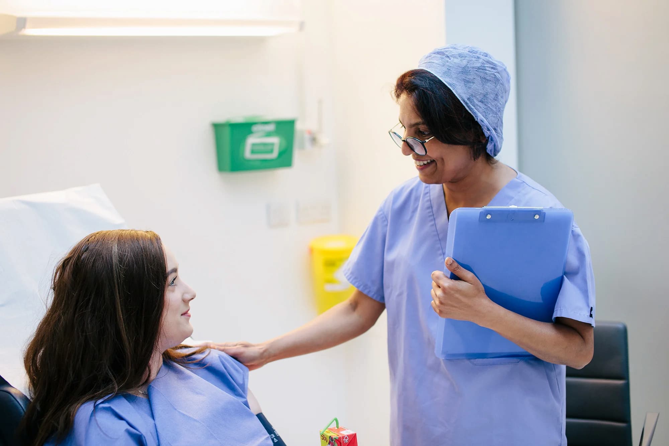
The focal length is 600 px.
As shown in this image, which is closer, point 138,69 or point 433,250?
point 433,250

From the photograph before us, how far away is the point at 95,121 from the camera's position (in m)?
2.05

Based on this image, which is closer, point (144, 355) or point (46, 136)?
point (144, 355)

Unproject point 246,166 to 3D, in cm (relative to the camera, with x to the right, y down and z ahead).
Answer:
(-33, -21, 224)

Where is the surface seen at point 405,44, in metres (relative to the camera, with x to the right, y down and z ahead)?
(0.25, -0.62, 2.11)

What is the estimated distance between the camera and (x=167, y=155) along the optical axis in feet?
7.18

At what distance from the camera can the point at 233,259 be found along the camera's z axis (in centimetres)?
237

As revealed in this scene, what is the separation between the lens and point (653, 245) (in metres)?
1.73

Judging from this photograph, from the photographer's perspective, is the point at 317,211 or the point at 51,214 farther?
the point at 317,211

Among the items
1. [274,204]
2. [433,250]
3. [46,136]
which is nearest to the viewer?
[433,250]

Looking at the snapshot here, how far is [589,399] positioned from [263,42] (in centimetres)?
167

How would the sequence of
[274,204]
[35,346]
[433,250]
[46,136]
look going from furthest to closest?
[274,204], [46,136], [433,250], [35,346]

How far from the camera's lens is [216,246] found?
233 cm

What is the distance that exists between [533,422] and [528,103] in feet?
3.64

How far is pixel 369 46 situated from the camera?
2299 mm

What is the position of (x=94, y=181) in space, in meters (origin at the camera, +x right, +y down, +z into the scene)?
(-0.82, -0.14, 2.06)

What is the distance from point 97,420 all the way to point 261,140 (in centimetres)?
132

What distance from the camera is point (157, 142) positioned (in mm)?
2168

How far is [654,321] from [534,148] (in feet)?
2.15

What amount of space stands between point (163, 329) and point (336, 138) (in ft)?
4.91

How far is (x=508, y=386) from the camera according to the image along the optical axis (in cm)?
132

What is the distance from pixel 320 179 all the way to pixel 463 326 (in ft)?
4.55

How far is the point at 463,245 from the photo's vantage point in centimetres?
118
